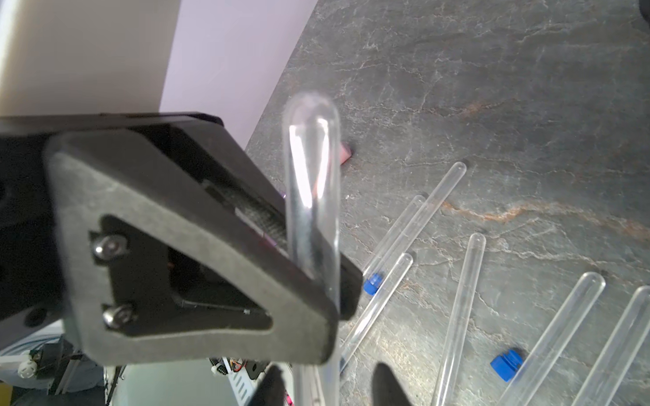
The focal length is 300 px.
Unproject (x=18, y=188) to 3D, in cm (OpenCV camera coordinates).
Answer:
(-7.2, -0.3, 7.0)

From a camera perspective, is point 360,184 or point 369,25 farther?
point 369,25

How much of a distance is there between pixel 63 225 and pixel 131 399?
80.6 centimetres

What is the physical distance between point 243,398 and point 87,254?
0.434 m

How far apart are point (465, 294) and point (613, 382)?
0.104 metres

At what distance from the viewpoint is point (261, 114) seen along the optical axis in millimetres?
655

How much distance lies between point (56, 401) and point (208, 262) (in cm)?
152.4

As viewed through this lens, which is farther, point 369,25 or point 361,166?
point 369,25

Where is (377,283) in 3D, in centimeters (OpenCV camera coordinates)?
(5.7, 8.1, 31.9)

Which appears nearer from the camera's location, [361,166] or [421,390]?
[421,390]

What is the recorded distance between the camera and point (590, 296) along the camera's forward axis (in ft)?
0.695

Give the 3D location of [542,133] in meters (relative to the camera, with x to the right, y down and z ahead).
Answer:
(0.192, -0.057, 0.264)

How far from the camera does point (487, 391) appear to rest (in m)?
0.237

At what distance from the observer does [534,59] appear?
0.943 ft

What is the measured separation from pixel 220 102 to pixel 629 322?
637mm

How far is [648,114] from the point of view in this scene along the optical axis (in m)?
0.222

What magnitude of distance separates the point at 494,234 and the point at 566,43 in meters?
0.173

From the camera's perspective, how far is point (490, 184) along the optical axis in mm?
282

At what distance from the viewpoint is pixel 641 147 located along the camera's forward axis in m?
0.219

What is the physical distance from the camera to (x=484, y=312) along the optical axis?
25.5cm

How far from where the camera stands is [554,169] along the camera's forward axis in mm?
251

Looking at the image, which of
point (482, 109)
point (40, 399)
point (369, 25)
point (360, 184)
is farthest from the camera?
point (40, 399)

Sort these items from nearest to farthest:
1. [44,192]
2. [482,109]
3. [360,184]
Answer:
[44,192] < [482,109] < [360,184]
